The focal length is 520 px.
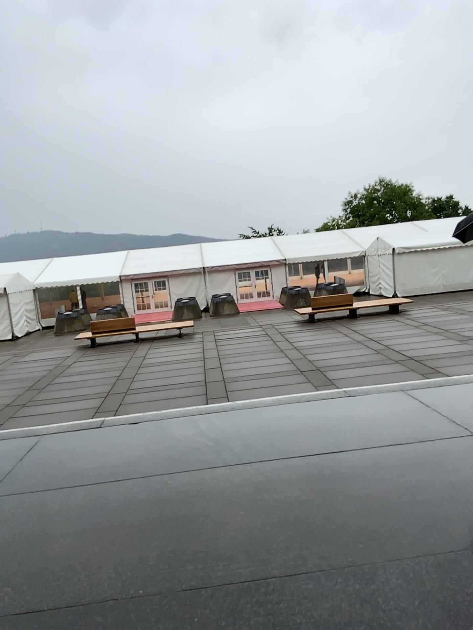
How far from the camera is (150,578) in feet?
8.03

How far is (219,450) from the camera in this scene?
399 centimetres

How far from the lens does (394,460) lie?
350 cm

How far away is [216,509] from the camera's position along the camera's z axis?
121 inches

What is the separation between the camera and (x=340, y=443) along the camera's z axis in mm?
3896

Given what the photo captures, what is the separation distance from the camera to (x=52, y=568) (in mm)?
2600

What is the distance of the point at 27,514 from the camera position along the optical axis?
3.22 m

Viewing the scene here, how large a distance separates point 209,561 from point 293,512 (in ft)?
2.00

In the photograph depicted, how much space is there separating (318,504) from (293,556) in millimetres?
535

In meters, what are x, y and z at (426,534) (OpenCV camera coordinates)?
(0.93, 1.09, 2.57)

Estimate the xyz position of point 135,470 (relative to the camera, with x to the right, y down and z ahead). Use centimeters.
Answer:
(-73, 113, 377)

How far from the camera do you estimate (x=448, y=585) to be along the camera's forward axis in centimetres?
218

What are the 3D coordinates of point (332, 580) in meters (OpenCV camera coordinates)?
(0.41, 1.17, 2.28)

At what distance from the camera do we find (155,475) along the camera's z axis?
3.65m
